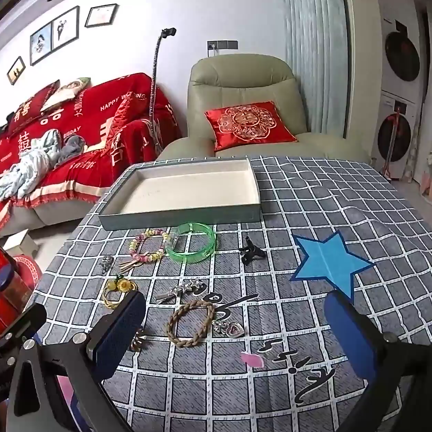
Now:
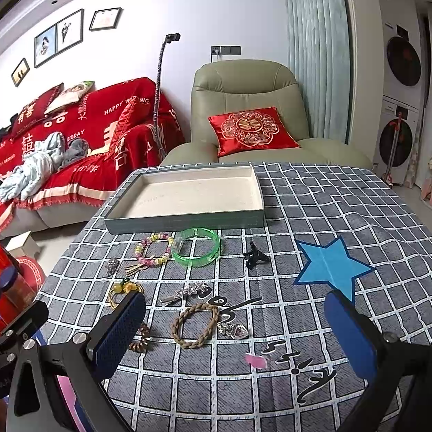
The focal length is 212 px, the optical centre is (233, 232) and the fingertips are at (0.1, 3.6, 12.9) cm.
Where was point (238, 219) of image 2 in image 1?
[234, 214]
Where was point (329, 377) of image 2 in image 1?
[327, 377]
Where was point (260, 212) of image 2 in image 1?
[257, 207]
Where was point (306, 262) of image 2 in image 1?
[304, 257]
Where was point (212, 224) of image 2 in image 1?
[208, 219]
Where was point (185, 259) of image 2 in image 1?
[180, 254]
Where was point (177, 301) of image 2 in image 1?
[172, 298]
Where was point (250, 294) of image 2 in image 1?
[245, 291]
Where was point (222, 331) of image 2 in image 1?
[217, 328]
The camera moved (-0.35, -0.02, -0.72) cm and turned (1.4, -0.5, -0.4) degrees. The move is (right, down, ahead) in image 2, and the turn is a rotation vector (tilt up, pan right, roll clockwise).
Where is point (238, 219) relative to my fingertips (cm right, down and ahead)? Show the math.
Match in image 1: (234, 214)
Lens distortion: small
Without the rotation = (234, 214) rotated by (-1.4, 0.5, 0.4) degrees = (236, 219)
Parallax in x = 236 - 238 = -2 px, too small to triangulate
Estimated depth: about 34.0 cm
Right of the camera = (x - centre x) * depth / focal length = (238 - 233) * 34.0 / 212 = 0.8 cm
Down from the camera = (y - centre y) * depth / focal length = (219 - 232) * 34.0 / 212 = -2.1 cm
Offset = (right, down, depth) - fingertips = (0.8, -2.1, 34.0) - (0.1, 3.6, 12.9) = (0.7, -5.7, 21.1) cm
Would closing now pinch that exact spot? no
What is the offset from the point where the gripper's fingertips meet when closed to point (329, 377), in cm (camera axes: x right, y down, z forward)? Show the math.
Match in image 1: (327, 377)
Lens distortion: too large to triangulate
Estimated depth: about 15.9 cm
Right of the camera: about 9.5 cm
Down from the camera: about 14.5 cm
Offset = (right, down, depth) - fingertips = (9.5, 14.5, 15.9) - (0.1, 3.6, 12.9) = (9.4, 10.9, 3.0) cm
Would closing now pinch that exact spot? no
